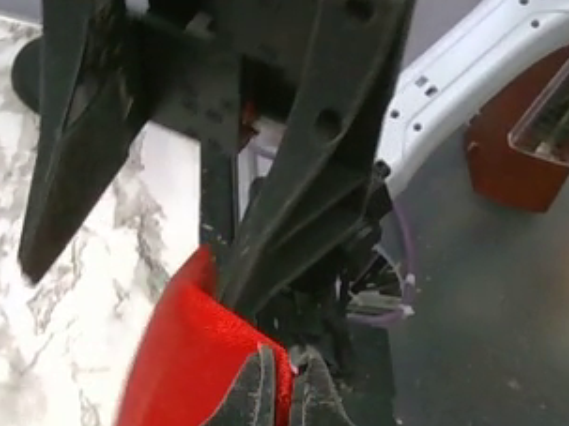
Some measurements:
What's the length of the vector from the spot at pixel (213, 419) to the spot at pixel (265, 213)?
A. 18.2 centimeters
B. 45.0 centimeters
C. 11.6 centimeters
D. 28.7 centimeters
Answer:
C
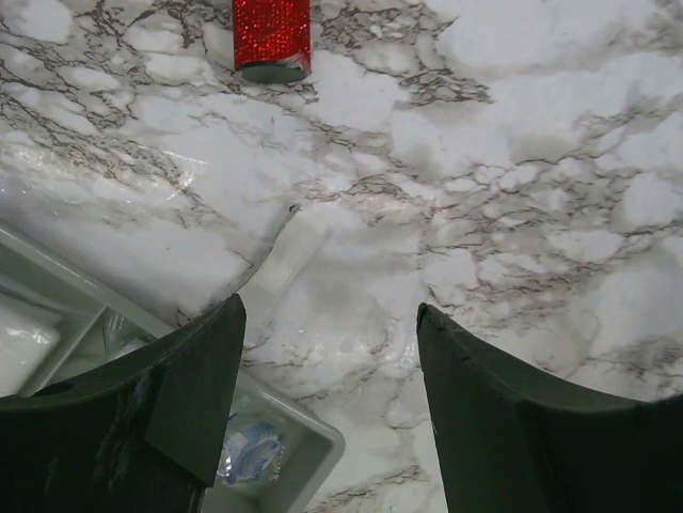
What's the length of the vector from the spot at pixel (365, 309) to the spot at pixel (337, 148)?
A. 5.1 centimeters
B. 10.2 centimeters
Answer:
B
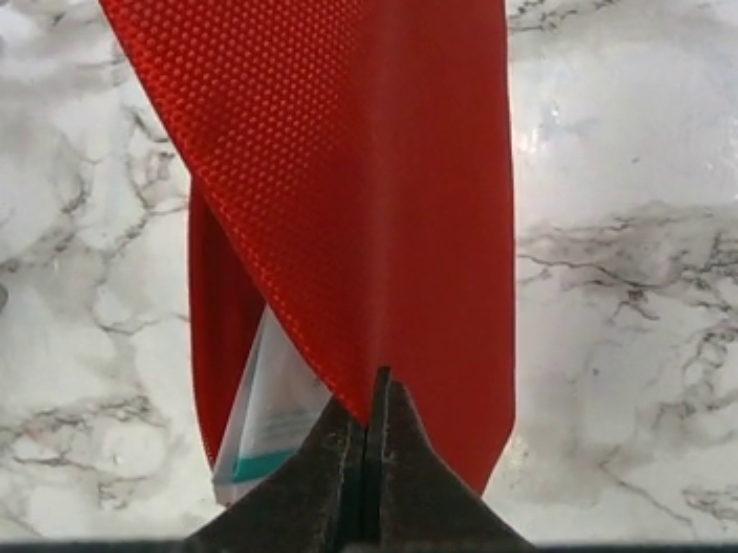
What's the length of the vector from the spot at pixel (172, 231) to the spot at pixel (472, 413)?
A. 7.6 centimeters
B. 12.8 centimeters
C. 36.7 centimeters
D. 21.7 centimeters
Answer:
D
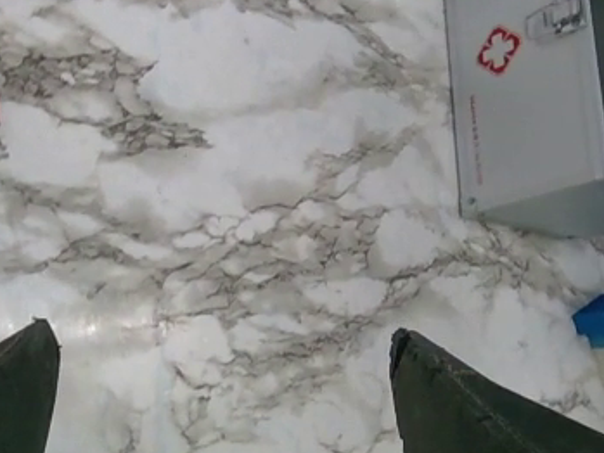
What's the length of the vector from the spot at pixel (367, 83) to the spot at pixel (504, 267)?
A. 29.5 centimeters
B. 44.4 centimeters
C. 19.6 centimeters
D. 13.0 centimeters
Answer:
C
